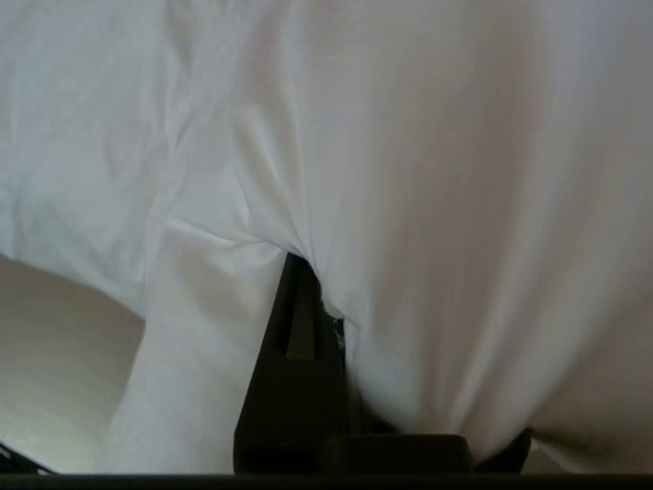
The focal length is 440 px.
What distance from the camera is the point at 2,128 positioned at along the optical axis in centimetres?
63.1

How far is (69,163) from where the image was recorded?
21.45 inches

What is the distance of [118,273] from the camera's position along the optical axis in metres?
0.575

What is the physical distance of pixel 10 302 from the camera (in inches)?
48.71

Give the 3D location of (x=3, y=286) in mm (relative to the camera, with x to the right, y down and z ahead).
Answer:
(-946, 120, 1265)

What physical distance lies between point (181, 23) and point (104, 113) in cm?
14.9

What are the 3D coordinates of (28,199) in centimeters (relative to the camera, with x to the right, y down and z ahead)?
(-40.5, -6.2, 58.8)

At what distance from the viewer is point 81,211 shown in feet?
1.796

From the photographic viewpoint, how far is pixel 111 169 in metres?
0.524

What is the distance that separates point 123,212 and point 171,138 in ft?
0.351

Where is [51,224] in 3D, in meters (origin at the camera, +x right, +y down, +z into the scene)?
(-0.369, -0.028, 0.583)

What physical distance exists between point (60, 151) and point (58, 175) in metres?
0.030

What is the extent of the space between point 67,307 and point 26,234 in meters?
0.639

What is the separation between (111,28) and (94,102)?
4.16 inches

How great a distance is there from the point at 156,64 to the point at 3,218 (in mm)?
346

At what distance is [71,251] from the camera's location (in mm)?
594

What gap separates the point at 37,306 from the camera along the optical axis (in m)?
1.214

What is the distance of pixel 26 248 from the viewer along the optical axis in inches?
25.48
